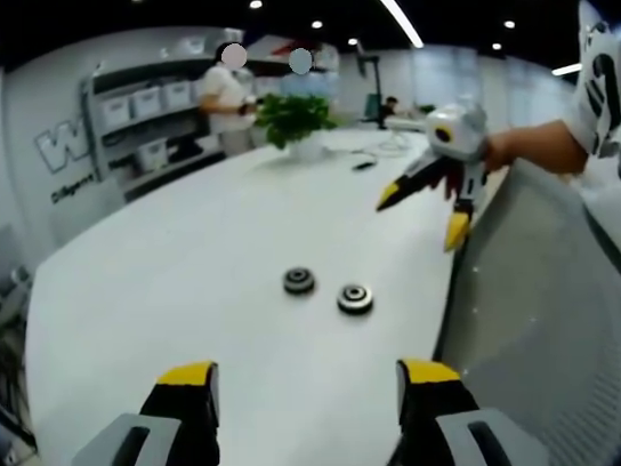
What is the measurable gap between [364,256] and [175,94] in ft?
7.829

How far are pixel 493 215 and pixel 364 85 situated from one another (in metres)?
5.449

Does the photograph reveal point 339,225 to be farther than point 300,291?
Yes

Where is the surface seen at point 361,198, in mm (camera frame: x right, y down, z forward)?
(123, -85, 577)

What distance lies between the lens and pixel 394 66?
4195 mm

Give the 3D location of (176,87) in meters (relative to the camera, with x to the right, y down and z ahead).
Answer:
(-1.249, -1.422, 1.744)

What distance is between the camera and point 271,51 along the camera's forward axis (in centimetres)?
317.6

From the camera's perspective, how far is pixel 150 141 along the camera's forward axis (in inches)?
84.64

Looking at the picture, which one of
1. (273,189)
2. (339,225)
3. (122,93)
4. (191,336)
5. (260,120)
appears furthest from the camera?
(122,93)

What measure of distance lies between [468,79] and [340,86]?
2908 millimetres

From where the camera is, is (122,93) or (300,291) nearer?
(300,291)

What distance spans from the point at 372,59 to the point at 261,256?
2.313m

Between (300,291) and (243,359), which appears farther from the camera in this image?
(300,291)

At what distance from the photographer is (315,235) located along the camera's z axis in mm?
441

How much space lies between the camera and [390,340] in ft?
0.758

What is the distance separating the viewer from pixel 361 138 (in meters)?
1.502

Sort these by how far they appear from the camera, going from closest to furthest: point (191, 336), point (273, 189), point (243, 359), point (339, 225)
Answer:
point (243, 359) → point (191, 336) → point (339, 225) → point (273, 189)

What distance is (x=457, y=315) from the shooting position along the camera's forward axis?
10.30 inches

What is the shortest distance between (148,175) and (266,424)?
2.370 meters

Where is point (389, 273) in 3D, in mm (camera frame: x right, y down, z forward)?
(113, 56, 328)

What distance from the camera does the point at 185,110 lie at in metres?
2.007

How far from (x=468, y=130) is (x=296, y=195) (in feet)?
1.524

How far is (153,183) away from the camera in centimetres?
222.2
